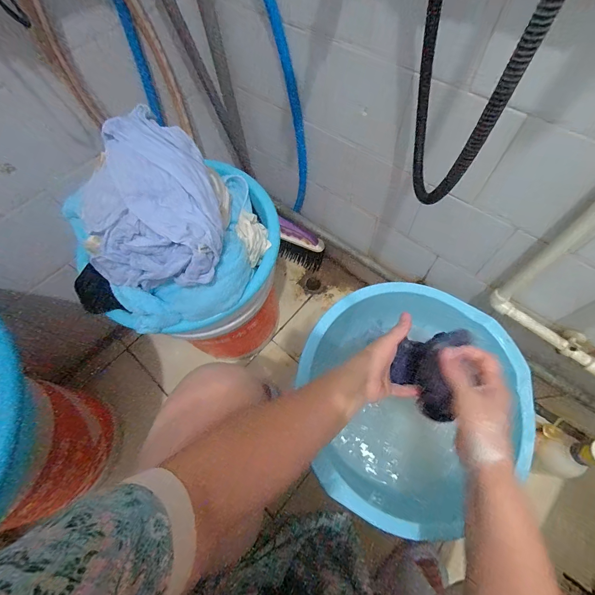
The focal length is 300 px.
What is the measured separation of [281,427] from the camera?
12.85 inches

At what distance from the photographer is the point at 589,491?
67.0cm

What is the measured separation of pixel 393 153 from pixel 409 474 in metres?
0.531

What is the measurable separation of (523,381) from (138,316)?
594 mm

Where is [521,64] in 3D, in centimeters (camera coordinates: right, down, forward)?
(16.0, -16.7, 21.1)

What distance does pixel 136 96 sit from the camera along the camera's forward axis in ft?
2.071

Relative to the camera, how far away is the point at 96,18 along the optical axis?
497mm

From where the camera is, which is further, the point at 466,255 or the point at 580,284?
the point at 466,255

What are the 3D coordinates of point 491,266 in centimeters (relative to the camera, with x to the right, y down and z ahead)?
(35.2, -5.6, 54.5)

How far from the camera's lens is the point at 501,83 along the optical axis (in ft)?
0.743

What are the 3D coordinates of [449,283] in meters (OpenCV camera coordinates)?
(0.328, -0.032, 0.654)

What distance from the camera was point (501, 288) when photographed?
1.732ft

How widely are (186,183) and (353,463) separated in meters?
0.502

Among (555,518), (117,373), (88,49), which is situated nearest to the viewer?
(88,49)

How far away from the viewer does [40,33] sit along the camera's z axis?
0.412 meters

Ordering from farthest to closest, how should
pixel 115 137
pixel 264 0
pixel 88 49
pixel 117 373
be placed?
pixel 117 373 → pixel 88 49 → pixel 264 0 → pixel 115 137

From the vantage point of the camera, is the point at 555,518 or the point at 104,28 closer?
the point at 104,28

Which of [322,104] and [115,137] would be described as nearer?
[115,137]

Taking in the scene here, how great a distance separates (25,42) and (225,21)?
0.323 m

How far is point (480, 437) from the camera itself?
29.2 cm

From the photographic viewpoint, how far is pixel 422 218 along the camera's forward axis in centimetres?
57.4

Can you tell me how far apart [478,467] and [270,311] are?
0.680 m

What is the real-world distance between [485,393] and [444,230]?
0.347m
